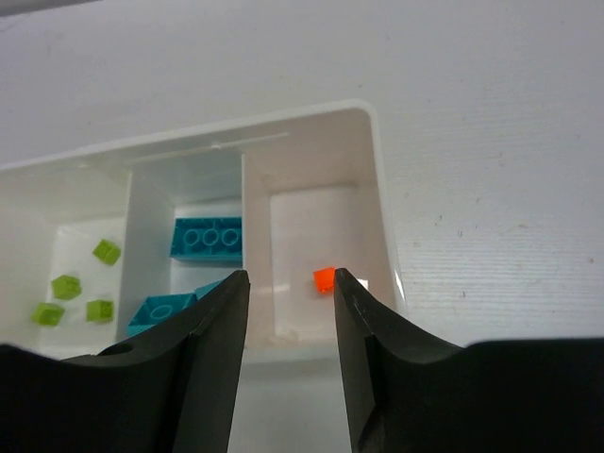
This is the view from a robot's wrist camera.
If a vertical line is drawn on the image halfway between the lime green brick at column 47, row 315 and the orange-red lego at column 324, row 277, is the lime green brick at column 47, row 315 to its left or right? Return JSON. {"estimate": "left"}
If the arms must not cross, with one working from the image's left and the other from its right, which object goes to the right arm, the lime green lego at column 66, row 285 or the orange-red lego at column 324, row 277? Return JSON. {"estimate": "the orange-red lego"}
For 'the gripper does not have the lime green lego at column 66, row 285 on its ___ side' to be accurate in the camera view, which word goes in the blank, right or left? Return JSON. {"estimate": "right"}
Camera's-eye view: which sideways move, left or right, would carry the gripper clear of the lime green brick at column 47, row 315? Return JSON. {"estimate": "right"}
